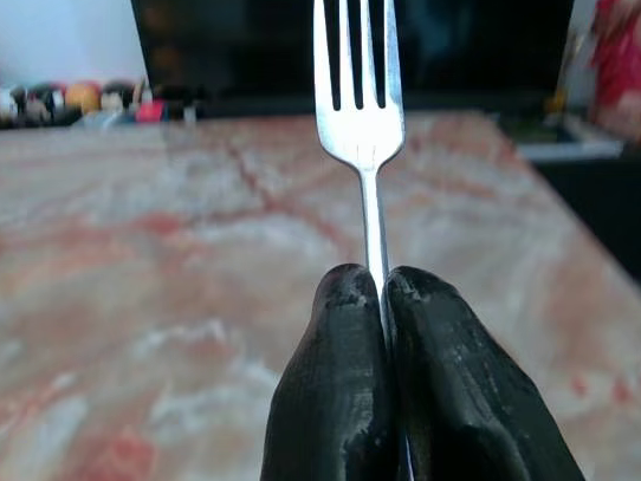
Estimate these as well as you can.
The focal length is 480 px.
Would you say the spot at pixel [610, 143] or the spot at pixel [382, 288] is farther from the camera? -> spot at pixel [610, 143]
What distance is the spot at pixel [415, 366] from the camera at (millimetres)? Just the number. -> 71
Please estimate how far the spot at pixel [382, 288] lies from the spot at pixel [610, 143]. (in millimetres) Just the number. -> 1086
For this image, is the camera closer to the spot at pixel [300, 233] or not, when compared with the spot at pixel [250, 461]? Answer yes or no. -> No
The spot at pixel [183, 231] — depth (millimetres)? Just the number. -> 473
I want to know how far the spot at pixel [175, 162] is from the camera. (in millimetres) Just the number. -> 648
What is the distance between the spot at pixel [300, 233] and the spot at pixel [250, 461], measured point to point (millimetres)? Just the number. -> 241
